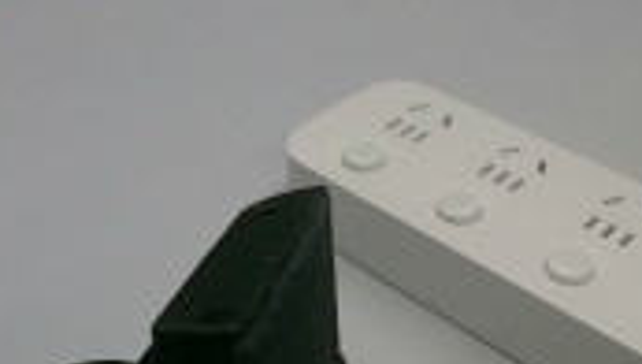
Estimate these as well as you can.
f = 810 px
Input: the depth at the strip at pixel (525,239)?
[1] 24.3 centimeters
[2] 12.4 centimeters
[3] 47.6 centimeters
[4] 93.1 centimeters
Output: 1
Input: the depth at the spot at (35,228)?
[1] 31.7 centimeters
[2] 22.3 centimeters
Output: 1
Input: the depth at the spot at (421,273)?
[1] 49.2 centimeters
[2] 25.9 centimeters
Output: 2
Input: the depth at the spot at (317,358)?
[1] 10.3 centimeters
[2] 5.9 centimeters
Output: 1
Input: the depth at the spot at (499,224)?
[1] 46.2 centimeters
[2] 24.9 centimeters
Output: 2
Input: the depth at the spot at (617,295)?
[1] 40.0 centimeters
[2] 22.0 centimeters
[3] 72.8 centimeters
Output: 2
